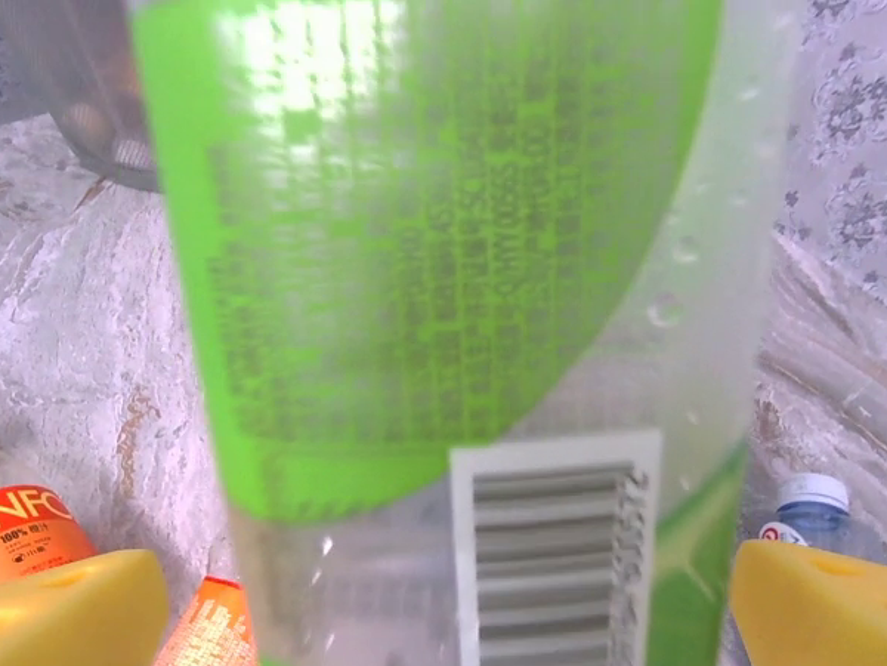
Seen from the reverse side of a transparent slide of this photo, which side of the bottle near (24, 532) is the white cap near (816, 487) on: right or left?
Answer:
left
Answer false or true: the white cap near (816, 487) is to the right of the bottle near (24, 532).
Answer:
true
